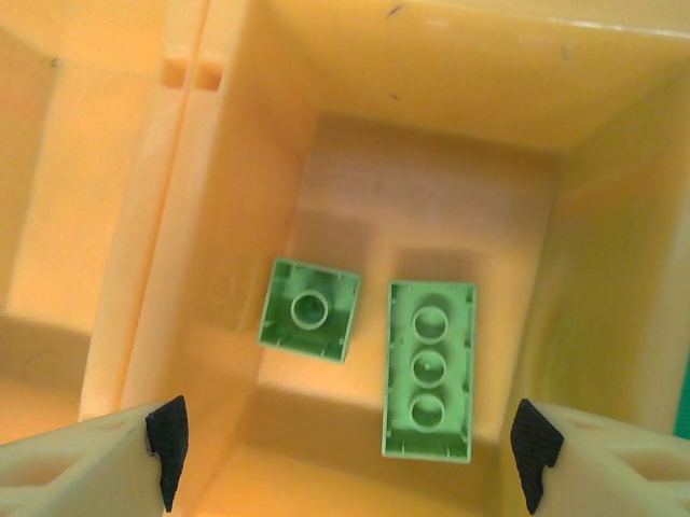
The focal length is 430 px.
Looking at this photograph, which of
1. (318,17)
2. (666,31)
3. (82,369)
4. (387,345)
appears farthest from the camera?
(82,369)

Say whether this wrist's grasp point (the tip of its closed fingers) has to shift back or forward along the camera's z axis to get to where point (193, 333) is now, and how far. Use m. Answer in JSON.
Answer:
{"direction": "forward", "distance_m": 0.020}

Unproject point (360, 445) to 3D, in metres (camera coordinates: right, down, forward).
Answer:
(0.006, 0.072, 0.168)

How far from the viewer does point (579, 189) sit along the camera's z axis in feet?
0.462

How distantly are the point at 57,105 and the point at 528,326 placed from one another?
0.223m

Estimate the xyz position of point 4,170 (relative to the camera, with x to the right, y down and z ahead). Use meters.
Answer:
(-0.147, -0.040, 0.181)

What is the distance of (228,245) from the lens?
0.397 feet

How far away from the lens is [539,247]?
16.2cm

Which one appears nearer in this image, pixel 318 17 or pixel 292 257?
pixel 318 17

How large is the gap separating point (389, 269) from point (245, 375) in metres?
0.068

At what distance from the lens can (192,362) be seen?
0.116m

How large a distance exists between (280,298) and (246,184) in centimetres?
5.0

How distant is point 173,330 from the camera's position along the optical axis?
103 millimetres

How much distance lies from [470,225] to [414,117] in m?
0.047

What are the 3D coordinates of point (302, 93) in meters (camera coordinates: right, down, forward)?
(-0.015, -0.060, 0.150)

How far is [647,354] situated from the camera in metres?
0.092

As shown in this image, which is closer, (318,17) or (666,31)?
(666,31)

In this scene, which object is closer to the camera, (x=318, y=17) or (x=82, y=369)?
(x=318, y=17)

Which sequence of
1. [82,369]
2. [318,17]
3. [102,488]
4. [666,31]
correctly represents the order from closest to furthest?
[102,488] → [666,31] → [318,17] → [82,369]

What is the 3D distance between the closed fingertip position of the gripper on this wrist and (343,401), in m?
0.079

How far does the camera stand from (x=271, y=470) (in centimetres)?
16.5

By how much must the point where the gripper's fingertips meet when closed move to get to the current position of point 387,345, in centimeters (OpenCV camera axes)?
(1.5, -0.6, 6.1)

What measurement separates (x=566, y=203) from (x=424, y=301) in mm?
61

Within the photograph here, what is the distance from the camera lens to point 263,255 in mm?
150

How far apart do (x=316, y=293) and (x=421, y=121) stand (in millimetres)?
77

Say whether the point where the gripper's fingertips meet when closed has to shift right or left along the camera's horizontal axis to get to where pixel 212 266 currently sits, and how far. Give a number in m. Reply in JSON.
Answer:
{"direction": "left", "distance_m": 0.037}

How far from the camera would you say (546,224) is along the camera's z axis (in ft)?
0.530
